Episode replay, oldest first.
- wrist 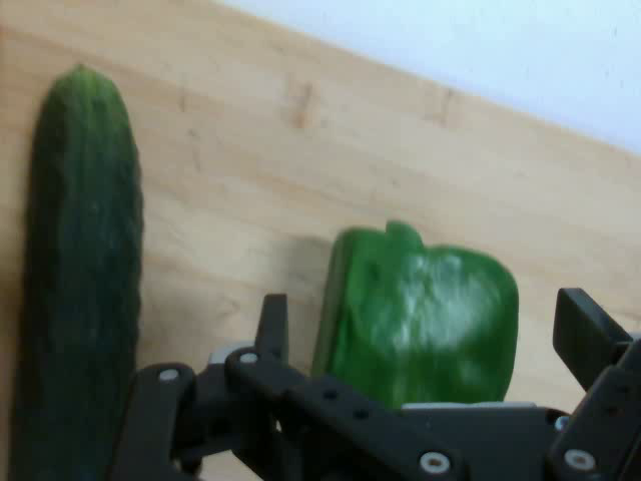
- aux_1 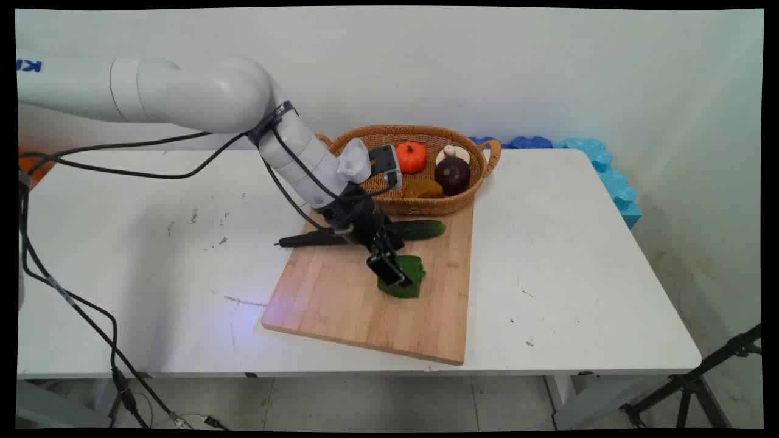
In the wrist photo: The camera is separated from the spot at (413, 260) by 7.7 inches.
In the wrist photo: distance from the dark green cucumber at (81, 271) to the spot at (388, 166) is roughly 5.4 inches
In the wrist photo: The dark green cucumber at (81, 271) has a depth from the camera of 8.2 inches.
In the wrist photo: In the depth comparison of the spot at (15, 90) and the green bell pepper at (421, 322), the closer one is the green bell pepper at (421, 322).
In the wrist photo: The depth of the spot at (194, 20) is 10.8 inches.
